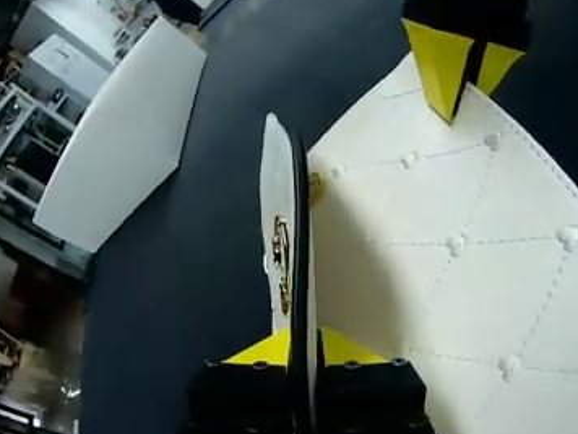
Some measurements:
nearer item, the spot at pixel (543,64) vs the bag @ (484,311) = The bag @ (484,311)
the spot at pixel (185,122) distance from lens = 52.8 cm
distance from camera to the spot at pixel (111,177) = 46.3 cm
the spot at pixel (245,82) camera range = 45.9 cm
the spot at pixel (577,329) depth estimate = 6.9 cm
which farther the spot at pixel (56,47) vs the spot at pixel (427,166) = The spot at pixel (56,47)
